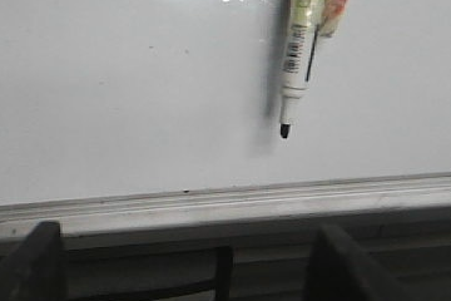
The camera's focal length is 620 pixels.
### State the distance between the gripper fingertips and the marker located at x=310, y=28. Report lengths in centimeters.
19.5 cm.

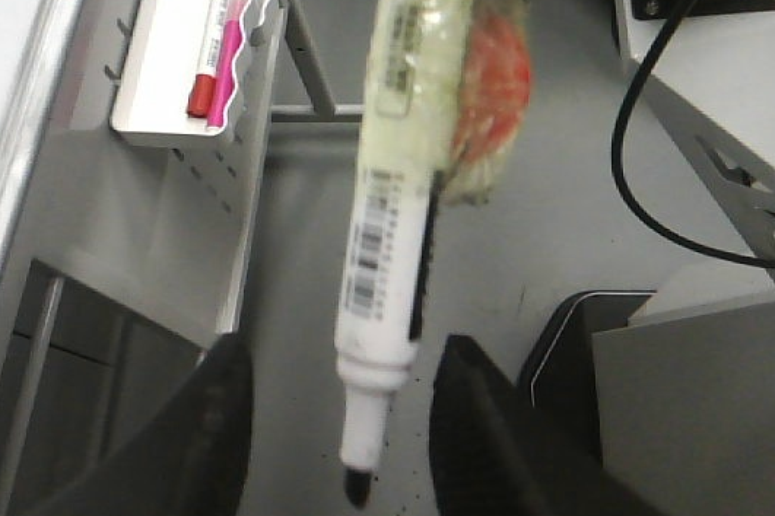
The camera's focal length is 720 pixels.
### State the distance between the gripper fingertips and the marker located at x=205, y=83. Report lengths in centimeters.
42.8 cm.

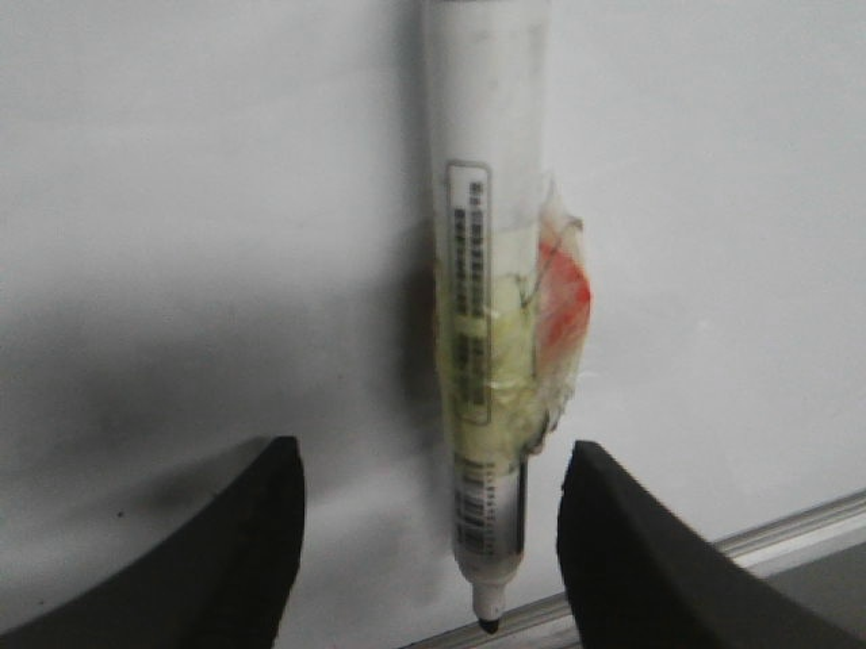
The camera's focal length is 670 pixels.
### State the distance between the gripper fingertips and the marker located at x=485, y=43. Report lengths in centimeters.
7.4 cm.

